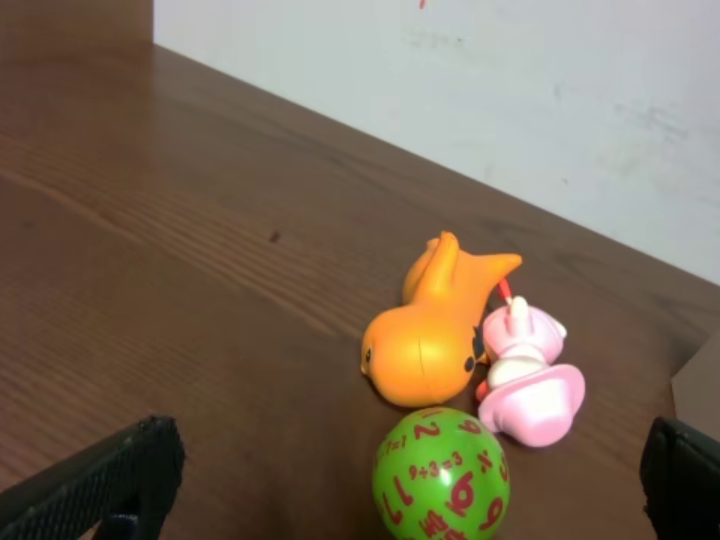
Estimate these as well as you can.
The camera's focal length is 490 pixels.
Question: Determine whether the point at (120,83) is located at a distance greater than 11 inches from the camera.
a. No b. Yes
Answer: b

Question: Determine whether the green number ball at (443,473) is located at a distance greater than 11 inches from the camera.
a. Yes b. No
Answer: b

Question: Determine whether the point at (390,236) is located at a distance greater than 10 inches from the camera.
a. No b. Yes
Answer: b

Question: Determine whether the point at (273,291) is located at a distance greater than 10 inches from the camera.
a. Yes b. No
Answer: a

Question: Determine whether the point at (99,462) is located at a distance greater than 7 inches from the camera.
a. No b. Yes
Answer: a

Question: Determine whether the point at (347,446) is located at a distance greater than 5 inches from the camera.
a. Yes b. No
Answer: a

